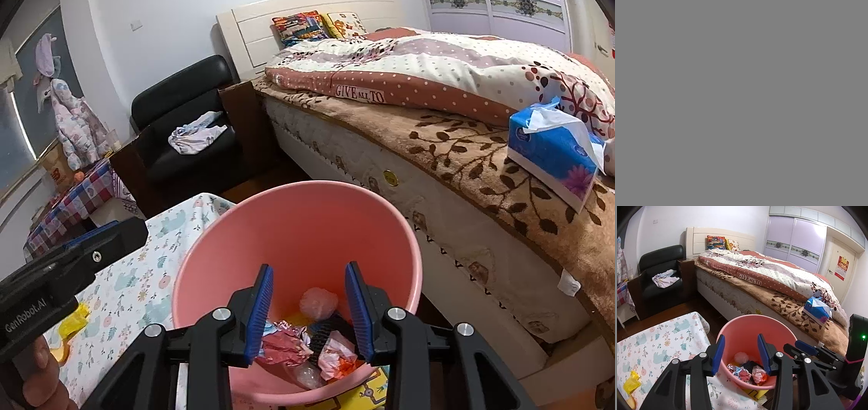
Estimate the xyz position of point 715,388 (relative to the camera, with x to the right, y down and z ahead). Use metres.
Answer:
(-0.055, 0.160, 0.151)

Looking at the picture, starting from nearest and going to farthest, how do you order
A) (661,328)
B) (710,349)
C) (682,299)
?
1. (710,349)
2. (661,328)
3. (682,299)

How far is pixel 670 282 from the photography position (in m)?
0.830

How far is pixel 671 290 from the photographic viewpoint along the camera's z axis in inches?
33.69

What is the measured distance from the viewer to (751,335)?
33.2cm

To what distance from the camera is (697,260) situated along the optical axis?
3.700 ft

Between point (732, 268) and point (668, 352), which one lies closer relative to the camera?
point (668, 352)

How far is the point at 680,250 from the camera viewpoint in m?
1.079

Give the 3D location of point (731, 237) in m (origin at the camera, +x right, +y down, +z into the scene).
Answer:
(-0.229, -1.562, 1.552)

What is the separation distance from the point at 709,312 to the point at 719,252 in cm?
89.0

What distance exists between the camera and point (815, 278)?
566mm

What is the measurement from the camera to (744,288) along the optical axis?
22.29 inches

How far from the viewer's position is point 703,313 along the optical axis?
1039 mm

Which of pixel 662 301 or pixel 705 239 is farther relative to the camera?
pixel 705 239

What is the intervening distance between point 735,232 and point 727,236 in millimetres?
236

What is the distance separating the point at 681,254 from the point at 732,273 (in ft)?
3.943

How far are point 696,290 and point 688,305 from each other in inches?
8.89

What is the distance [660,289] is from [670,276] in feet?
0.857

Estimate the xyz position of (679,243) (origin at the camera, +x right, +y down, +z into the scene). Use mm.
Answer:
(-1075, -1200, 1077)

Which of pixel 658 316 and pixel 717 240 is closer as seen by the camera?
pixel 658 316

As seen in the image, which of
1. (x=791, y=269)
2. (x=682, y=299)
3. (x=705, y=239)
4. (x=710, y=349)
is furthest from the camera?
(x=705, y=239)

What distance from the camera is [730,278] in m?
0.650

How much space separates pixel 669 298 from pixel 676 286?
0.538 ft
